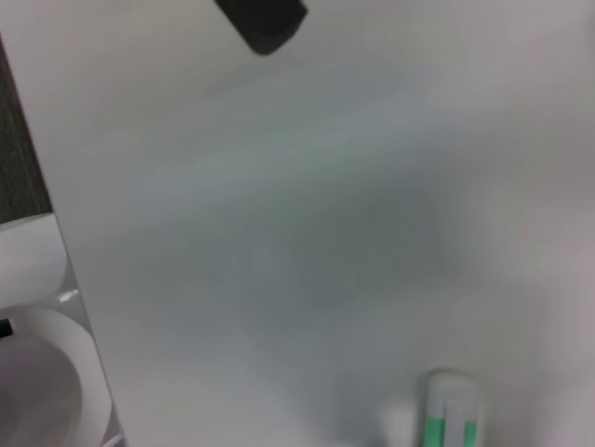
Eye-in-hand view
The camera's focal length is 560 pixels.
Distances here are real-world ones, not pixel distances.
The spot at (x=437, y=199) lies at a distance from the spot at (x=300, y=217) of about forty-six millimetres.
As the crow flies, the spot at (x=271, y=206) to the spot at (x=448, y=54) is seventy-seven millimetres.
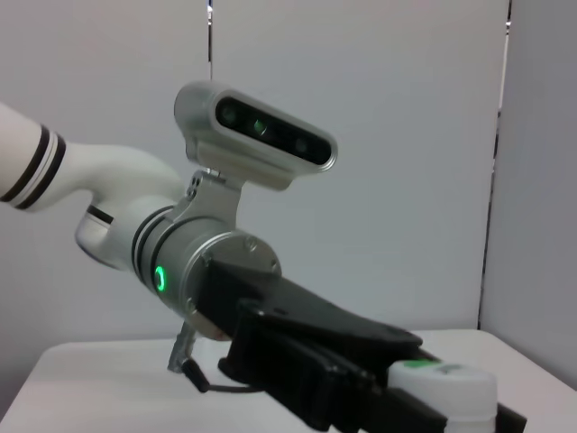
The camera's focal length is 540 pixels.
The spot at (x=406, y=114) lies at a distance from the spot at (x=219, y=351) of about three hundred ninety-two millimetres.
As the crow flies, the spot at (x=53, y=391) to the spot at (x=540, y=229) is five hundred eighty-nine millimetres.
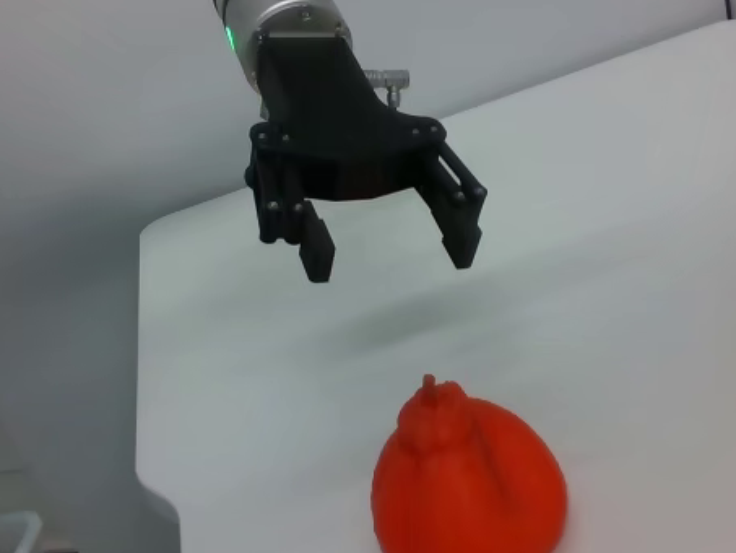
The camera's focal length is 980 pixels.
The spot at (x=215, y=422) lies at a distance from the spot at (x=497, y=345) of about one hundred seventy-three millimetres.
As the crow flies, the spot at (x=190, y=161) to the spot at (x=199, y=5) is one hundred forty-one millimetres.
